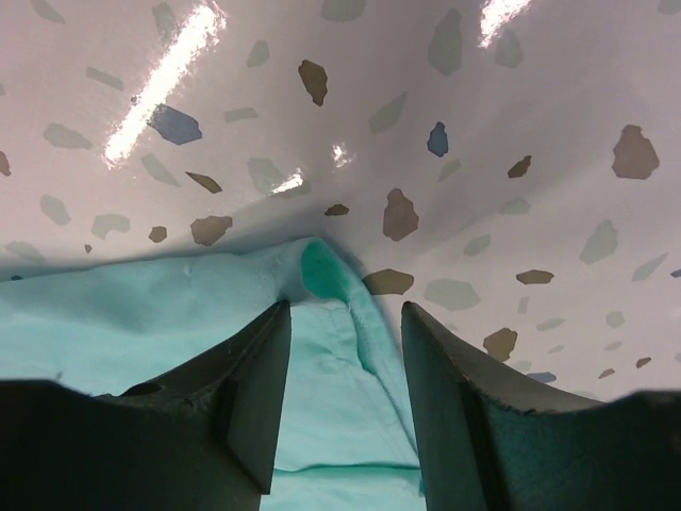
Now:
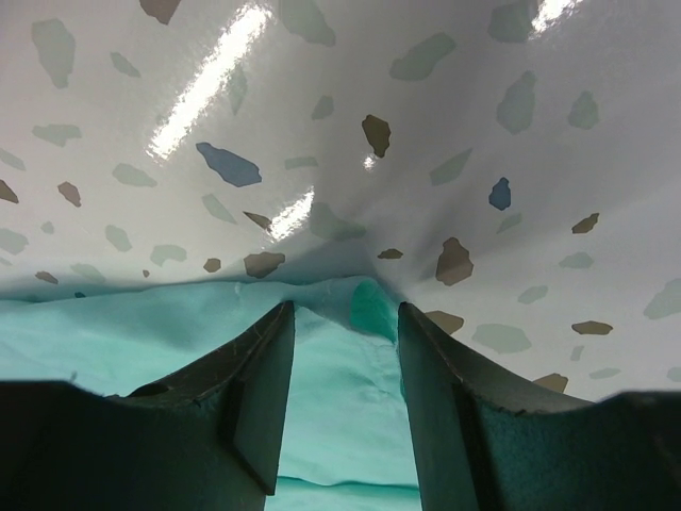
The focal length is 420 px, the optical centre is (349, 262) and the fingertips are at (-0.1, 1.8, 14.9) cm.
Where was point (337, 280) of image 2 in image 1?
[287, 245]
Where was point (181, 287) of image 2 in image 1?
[127, 265]
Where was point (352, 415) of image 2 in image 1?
[312, 389]
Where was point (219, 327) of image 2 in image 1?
[170, 307]
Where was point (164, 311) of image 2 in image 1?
[110, 292]
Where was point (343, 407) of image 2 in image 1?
[302, 380]
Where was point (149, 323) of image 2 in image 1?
[95, 305]
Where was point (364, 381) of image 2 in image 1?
[321, 350]
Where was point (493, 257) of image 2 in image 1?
[436, 207]
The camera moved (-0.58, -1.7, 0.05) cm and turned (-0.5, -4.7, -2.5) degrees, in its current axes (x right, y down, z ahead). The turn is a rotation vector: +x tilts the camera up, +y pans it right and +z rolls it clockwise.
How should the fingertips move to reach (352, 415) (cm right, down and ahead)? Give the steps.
In image 1: (312, 389)
Lens distortion: small
Without the rotation = (312, 389) rotated by (0.5, 4.7, 2.5) degrees = (341, 383)
Parallax in y = 383 - 415 = -32 px
Pixels from centre = 383 - 262 = 121 px
Depth = (focal length * move down - pixels from centre * move ahead) / parallax = (420 * (-1.7) - 121 * 0.05) / (-32) = (-714 - 6.05) / (-32) = -720.05 / (-32) = 22.5 cm
Right of the camera = (x - centre x) * depth / focal length = (352 - 349) * 22.5 / 420 = 0.2 cm
Down from the camera = (y - centre y) * depth / focal length = (415 - 262) * 22.5 / 420 = 8.2 cm
Offset = (right, down, depth) - fingertips = (0.2, 8.2, 22.5) - (-0.1, 1.8, 14.9) = (0.3, 6.4, 7.6) cm
Between the fingers? no
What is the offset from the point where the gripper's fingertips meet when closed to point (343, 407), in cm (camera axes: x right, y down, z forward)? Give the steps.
In image 1: (302, 380)
Lens distortion: small
Without the rotation = (302, 380) rotated by (0.5, 4.7, 2.5) degrees = (332, 374)
Parallax in y = 374 - 407 = -33 px
Pixels from centre = 374 - 262 = 112 px
Depth = (focal length * move down - pixels from centre * move ahead) / parallax = (420 * (-1.7) - 112 * 0.05) / (-33) = (-714 - 5.6) / (-33) = -719.6 / (-33) = 21.8 cm
Right of the camera = (x - centre x) * depth / focal length = (343 - 349) * 21.8 / 420 = -0.3 cm
Down from the camera = (y - centre y) * depth / focal length = (407 - 262) * 21.8 / 420 = 7.5 cm
Offset = (right, down, depth) - fingertips = (-0.3, 7.5, 21.8) - (-0.1, 1.8, 14.9) = (-0.2, 5.7, 6.9) cm
Between the fingers? no
